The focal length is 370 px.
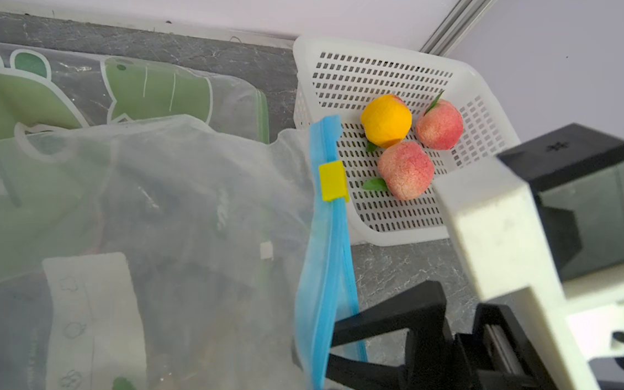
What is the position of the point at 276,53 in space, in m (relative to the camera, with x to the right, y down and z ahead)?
(-0.055, -0.206, 0.585)

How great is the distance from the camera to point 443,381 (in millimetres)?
159

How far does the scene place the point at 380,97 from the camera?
53.3cm

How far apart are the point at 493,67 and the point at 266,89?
422 mm

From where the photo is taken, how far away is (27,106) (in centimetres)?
29.9

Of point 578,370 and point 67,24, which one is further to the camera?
point 67,24

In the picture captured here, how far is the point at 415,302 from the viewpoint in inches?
6.33

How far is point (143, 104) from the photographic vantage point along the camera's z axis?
1.129 feet

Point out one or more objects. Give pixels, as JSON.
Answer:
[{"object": "clear bag", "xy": [176, 233]}]

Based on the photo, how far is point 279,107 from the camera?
0.533m

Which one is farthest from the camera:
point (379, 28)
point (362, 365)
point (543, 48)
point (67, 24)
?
point (379, 28)

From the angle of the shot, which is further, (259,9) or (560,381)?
(259,9)

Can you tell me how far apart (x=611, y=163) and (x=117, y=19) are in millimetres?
554

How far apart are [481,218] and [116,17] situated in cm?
54.4

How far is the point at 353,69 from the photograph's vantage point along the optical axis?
523mm

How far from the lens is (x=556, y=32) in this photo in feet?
1.930

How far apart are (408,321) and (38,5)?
0.538 m

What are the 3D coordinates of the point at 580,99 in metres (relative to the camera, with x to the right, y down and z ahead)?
(0.406, -0.135, 0.568)
